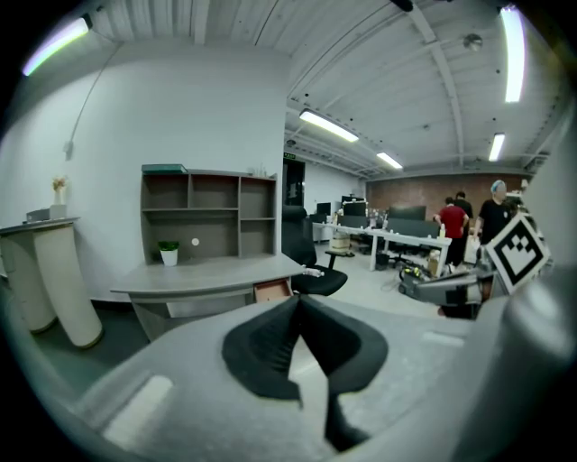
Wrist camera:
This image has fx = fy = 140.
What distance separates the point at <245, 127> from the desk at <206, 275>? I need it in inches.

I get 41.4 inches.

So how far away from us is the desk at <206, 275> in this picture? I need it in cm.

Looks like 60.4 centimetres.

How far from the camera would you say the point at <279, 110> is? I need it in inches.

Roughly 37.7 inches.

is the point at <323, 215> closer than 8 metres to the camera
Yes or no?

Yes.

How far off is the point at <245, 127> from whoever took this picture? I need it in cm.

I'd say 86.4 centimetres.

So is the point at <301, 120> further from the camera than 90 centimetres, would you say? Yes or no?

Yes.

